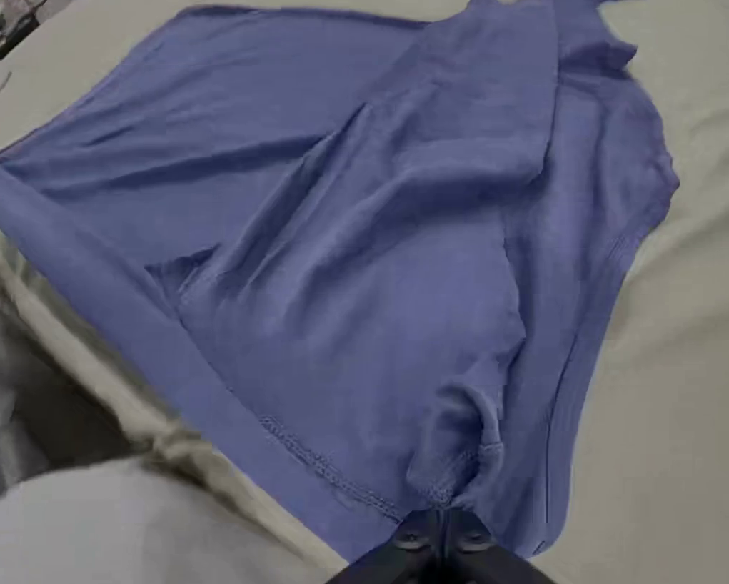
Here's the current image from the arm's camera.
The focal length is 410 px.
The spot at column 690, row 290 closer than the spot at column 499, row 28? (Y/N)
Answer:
Y
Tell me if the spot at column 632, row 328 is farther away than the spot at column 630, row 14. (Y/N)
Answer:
N
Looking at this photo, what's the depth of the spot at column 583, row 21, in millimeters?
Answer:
341mm
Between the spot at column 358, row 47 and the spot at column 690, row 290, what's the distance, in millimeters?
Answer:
353mm
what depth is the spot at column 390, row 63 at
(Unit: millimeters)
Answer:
338mm
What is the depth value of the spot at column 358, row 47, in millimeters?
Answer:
354mm
